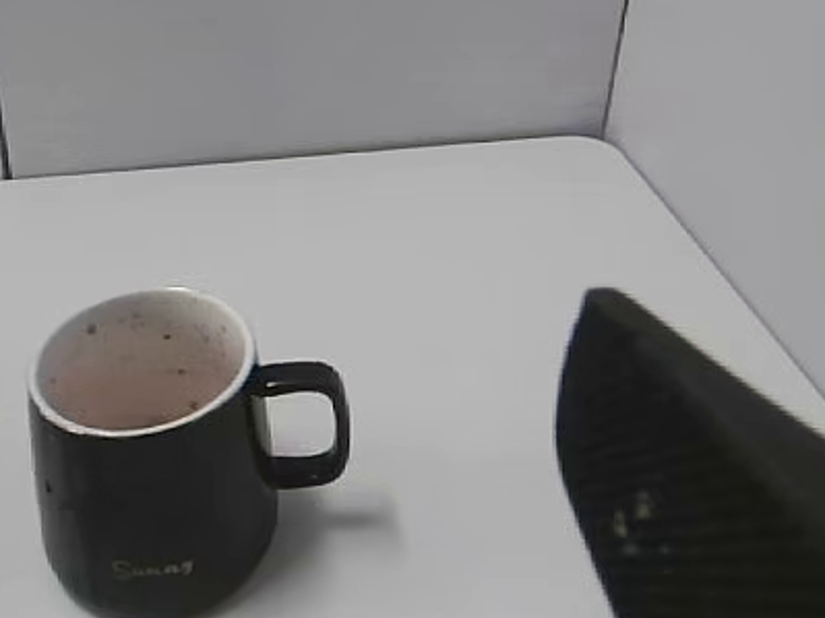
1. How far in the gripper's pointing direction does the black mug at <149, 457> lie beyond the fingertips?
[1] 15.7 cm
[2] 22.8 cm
1
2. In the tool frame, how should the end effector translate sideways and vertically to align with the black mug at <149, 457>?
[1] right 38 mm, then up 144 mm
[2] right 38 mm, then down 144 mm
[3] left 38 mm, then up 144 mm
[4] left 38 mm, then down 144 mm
4
